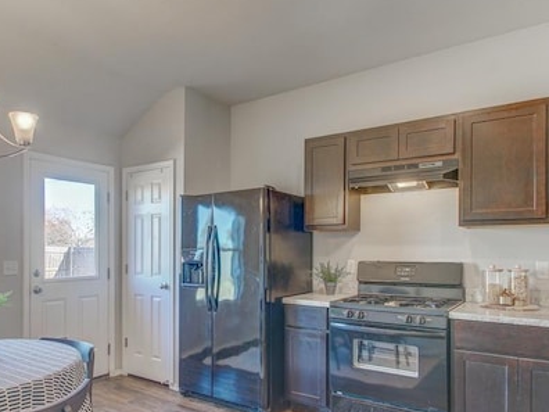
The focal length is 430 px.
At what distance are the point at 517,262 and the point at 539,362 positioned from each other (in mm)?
873

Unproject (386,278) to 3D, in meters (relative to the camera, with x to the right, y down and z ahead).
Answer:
(0.89, 0.59, 3.56)

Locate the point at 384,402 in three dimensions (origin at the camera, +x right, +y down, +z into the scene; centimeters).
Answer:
(74, 134, 290)

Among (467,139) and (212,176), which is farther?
(212,176)

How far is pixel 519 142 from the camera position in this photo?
2957 millimetres

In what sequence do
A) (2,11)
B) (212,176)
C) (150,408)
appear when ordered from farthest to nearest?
(212,176)
(150,408)
(2,11)

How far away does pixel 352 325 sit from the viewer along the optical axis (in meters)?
3.05

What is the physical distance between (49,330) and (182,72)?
261cm

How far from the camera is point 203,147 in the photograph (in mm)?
4217

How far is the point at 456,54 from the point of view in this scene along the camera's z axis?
11.6ft

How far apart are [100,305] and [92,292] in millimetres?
177

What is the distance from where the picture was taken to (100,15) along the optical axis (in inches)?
116

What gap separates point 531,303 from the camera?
308 centimetres

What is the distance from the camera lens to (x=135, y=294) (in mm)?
4174

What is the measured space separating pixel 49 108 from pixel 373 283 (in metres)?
3.21

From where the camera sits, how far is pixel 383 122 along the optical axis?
3.78 m

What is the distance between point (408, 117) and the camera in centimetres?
368

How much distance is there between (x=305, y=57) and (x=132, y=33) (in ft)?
4.47

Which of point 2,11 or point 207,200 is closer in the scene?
point 2,11

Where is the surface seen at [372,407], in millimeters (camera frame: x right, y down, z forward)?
(663, 1389, 2935)

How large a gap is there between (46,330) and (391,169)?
3246mm

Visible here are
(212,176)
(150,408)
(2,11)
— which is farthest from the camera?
(212,176)
